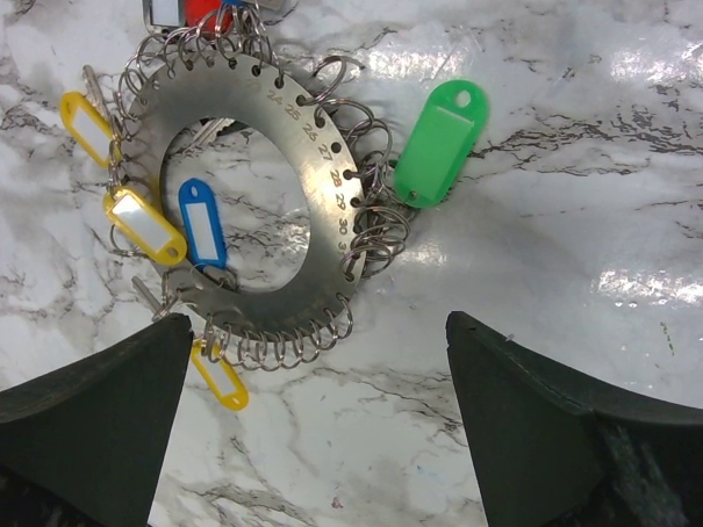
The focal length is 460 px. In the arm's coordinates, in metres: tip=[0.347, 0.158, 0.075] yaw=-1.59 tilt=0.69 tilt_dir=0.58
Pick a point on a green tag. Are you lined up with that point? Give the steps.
Green tag: at (453, 115)
Going straight down, the gripper lands at: (377, 269)
Gap right in the picture: about 0.030 m
Gap up in the picture: about 0.064 m
Picture right, in the arm's axes = (cos(yaw), sin(yaw)) = (cos(-1.59), sin(-1.59)) = (-0.019, -1.000)
Picture up, in the arm's axes = (-sin(yaw), cos(yaw)) = (1.000, -0.019)
Move = gap right * picture right + gap up * picture up = 0.030 * (-0.019, -1.000) + 0.064 * (1.000, -0.019) = (0.063, -0.031) m
New position = tip + move = (0.347, 0.158) + (0.063, -0.031) = (0.410, 0.127) m
Length of the move = sqrt(0.063^2 + (-0.031)^2) = 0.070 m
Lined up (within 0.02 m)? 0.070 >= 0.02, so no
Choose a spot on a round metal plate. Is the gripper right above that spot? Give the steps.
Round metal plate: at (244, 94)
Going straight down, the gripper lands at: (377, 269)
Gap right in the picture: about -0.053 m
Gap up in the picture: about 0.073 m
Picture right, in the arm's axes = (cos(yaw), sin(yaw)) = (cos(-1.59), sin(-1.59)) = (-0.019, -1.000)
Picture up, in the arm's axes = (-sin(yaw), cos(yaw)) = (1.000, -0.019)
Move = gap right * picture right + gap up * picture up = -0.053 * (-0.019, -1.000) + 0.073 * (1.000, -0.019) = (0.074, 0.052) m
New position = tip + move = (0.347, 0.158) + (0.074, 0.052) = (0.421, 0.210) m
Length of the move = sqrt(0.074^2 + 0.052^2) = 0.090 m
Lined up (within 0.02 m)? 0.090 >= 0.02, so no
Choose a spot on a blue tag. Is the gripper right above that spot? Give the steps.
Blue tag: at (198, 204)
Going straight down, the gripper lands at: (377, 269)
Gap right in the picture: about -0.094 m
Gap up in the picture: about 0.023 m
Picture right, in the arm's axes = (cos(yaw), sin(yaw)) = (cos(-1.59), sin(-1.59)) = (-0.019, -1.000)
Picture up, in the arm's axes = (-sin(yaw), cos(yaw)) = (1.000, -0.019)
Move = gap right * picture right + gap up * picture up = -0.094 * (-0.019, -1.000) + 0.023 * (1.000, -0.019) = (0.025, 0.094) m
New position = tip + move = (0.347, 0.158) + (0.025, 0.094) = (0.372, 0.252) m
Length of the move = sqrt(0.025^2 + 0.094^2) = 0.097 m
Lined up (within 0.02 m)? 0.097 >= 0.02, so no
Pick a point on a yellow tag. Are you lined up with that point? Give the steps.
Yellow tag: at (136, 218)
Going straight down, the gripper lands at: (377, 269)
Gap right in the picture: about -0.122 m
Gap up in the picture: about 0.017 m
Picture right, in the arm's axes = (cos(yaw), sin(yaw)) = (cos(-1.59), sin(-1.59)) = (-0.019, -1.000)
Picture up, in the arm's axes = (-sin(yaw), cos(yaw)) = (1.000, -0.019)
Move = gap right * picture right + gap up * picture up = -0.122 * (-0.019, -1.000) + 0.017 * (1.000, -0.019) = (0.019, 0.122) m
New position = tip + move = (0.347, 0.158) + (0.019, 0.122) = (0.366, 0.280) m
Length of the move = sqrt(0.019^2 + 0.122^2) = 0.123 m
Lined up (within 0.02 m)? 0.123 >= 0.02, so no
